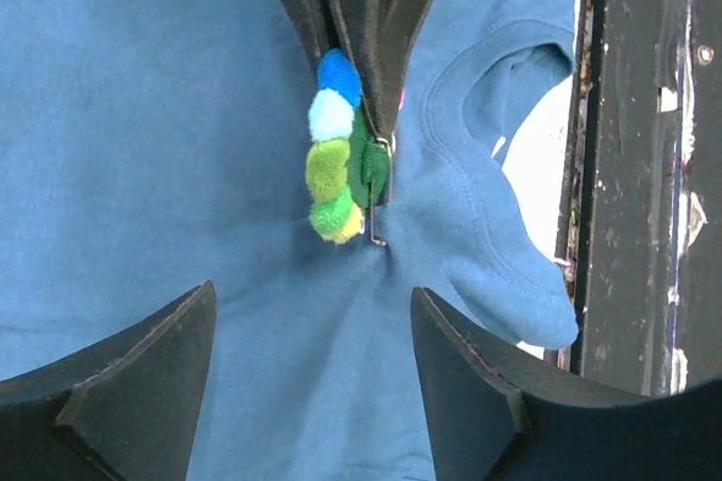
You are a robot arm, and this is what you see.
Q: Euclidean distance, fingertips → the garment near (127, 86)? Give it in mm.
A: 135 millimeters, roughly.
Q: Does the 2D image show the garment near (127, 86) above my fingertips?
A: Yes.
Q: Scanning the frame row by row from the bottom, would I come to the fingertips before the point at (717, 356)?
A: No.
